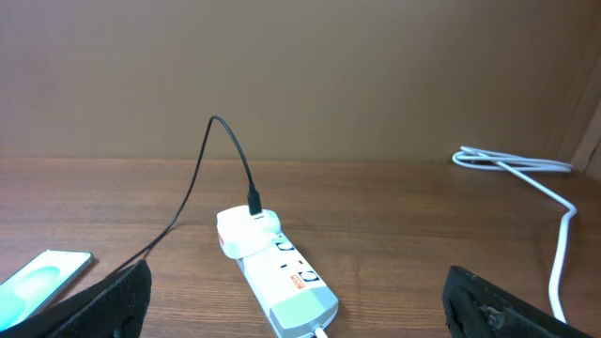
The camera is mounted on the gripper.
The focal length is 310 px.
What's the range from the camera to pixel (286,249), in millimeters? -> Its depth is about 352 mm.
What's the range from the camera to pixel (108,80), in millimeters? -> Its depth is about 584 mm.
What's the range from the camera to pixel (265,137), in millimeters? -> Its depth is about 630 mm.
